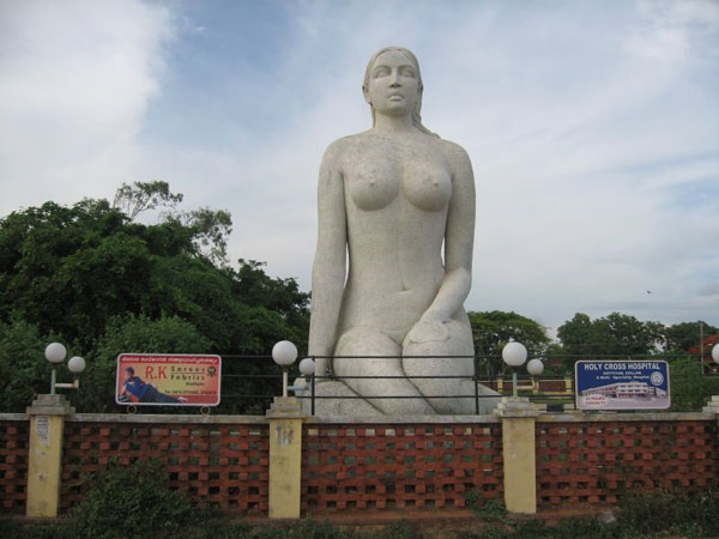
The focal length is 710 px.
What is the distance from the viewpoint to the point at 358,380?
9148 mm

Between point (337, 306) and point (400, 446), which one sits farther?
point (337, 306)

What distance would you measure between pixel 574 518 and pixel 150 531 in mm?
4241

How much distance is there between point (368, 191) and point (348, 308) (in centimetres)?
169

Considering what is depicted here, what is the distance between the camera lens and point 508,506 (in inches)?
292

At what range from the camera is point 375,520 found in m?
7.17

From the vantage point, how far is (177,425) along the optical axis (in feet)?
24.4

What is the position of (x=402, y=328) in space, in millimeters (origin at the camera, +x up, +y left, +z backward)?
(-813, -583, -9703)

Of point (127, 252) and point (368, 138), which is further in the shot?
point (127, 252)

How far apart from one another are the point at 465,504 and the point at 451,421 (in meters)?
0.87

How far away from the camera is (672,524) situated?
23.4 feet

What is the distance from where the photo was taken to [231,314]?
22000 mm

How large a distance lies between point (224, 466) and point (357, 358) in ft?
7.93

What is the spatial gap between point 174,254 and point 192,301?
547 centimetres

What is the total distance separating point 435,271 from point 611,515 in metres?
4.08

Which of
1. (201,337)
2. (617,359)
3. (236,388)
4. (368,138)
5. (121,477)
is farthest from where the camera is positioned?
(236,388)

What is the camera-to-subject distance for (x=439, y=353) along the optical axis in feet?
29.5

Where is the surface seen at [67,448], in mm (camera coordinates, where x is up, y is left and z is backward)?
(-1877, 3057, -7414)

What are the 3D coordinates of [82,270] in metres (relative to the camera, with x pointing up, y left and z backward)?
(-0.01, 6.69, -17.08)

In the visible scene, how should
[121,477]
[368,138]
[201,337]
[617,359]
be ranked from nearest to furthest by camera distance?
[121,477]
[617,359]
[368,138]
[201,337]

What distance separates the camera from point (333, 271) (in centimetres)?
1006

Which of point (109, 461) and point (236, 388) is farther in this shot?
point (236, 388)

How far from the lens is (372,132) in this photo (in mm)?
10570
